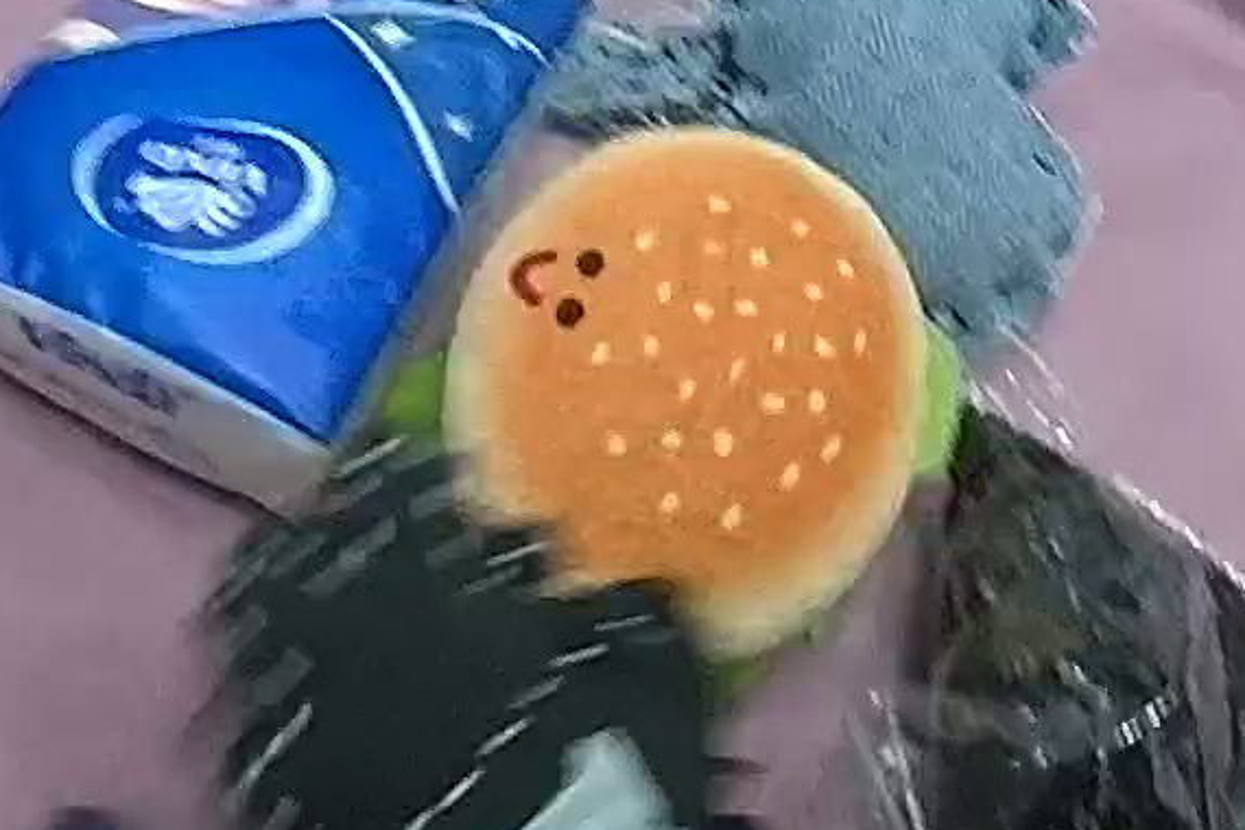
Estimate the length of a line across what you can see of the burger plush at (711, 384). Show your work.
Physical span ≈ 4.7 cm
Edge pixels: (494, 232), (896, 515)
Span in the image = √((896 − 494)² + (515 − 232)²) = 492 px
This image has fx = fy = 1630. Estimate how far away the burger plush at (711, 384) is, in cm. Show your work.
Distance = focal length × physical span ÷ span in the image = 1630 × 4.7 ÷ 492 = 15.6 cm
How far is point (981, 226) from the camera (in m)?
0.177
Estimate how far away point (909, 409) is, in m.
0.153
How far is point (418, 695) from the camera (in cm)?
12.5
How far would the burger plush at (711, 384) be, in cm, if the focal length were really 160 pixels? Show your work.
Distance = focal length × physical span ÷ span in the image = 160 × 4.7 ÷ 492 = 1.5 cm
